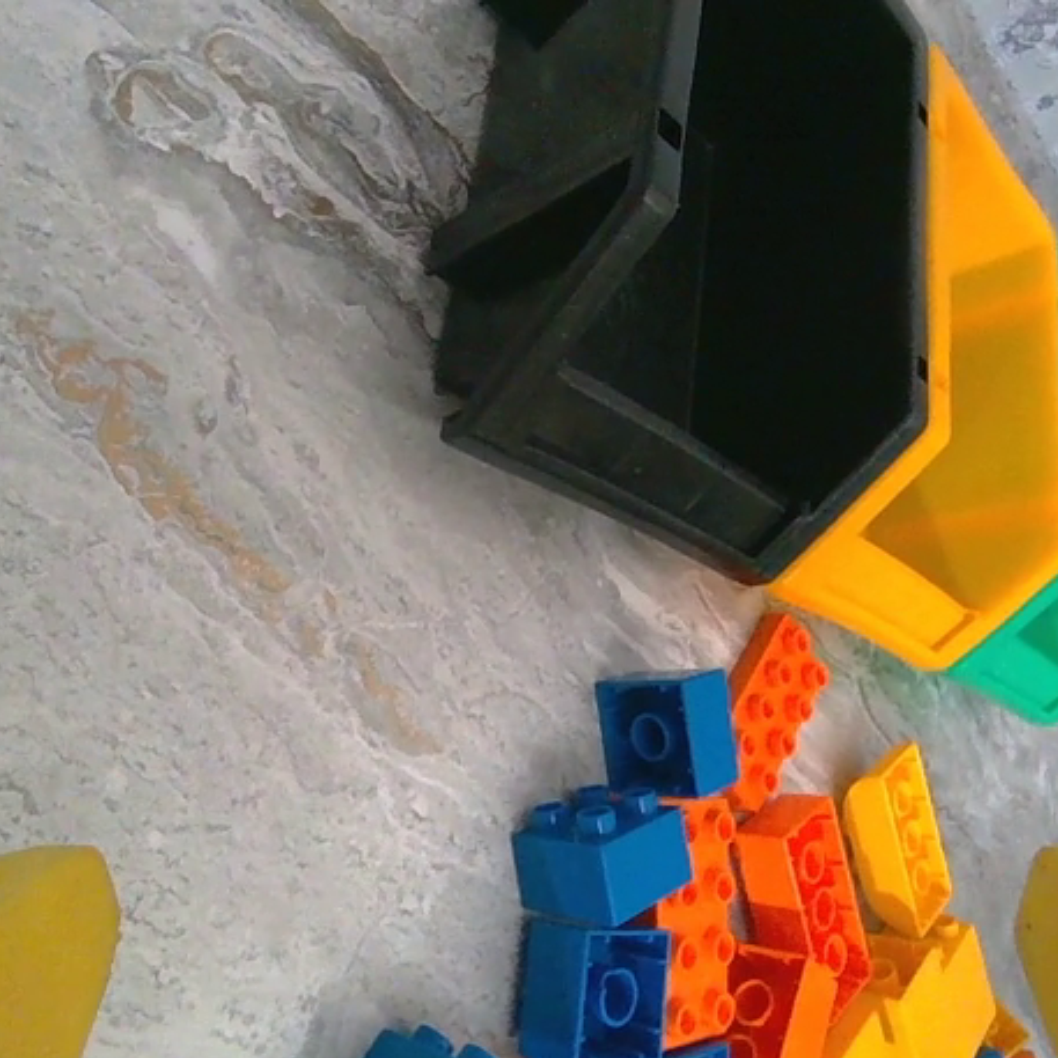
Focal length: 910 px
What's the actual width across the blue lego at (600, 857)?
43 mm
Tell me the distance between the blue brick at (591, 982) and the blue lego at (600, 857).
34 mm
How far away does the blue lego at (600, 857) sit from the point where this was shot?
208 mm
